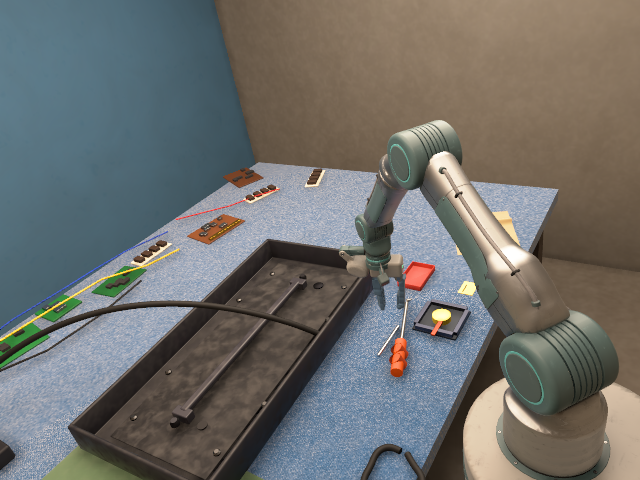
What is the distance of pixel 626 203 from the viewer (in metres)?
2.564

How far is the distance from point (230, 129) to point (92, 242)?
122.8 centimetres

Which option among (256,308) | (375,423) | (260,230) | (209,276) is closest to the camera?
(375,423)

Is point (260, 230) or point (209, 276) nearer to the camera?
point (209, 276)

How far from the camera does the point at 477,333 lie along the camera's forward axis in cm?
151.4

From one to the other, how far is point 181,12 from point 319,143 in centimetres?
112.4

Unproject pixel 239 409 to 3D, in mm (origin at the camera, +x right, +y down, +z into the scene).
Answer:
(-215, 453, 1398)

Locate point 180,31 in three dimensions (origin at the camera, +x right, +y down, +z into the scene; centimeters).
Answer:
(-82.2, -122.8, 308.0)

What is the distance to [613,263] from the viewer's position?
2.757 m

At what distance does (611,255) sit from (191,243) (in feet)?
7.021

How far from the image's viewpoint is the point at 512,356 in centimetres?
77.3

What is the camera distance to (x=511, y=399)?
0.831 meters

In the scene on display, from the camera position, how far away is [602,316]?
2.484 meters

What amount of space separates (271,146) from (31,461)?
260.1 cm

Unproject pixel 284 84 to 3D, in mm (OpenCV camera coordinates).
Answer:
(-224, -982, 3303)

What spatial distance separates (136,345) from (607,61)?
2.260 m

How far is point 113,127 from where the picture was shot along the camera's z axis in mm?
2807

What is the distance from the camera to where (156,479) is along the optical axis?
1.228 m

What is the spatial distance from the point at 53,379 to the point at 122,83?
1734mm

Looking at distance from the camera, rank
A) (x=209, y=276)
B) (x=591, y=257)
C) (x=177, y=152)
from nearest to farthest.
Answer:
(x=209, y=276), (x=591, y=257), (x=177, y=152)

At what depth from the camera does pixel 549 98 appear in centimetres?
250.3

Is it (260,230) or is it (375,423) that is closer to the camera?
(375,423)
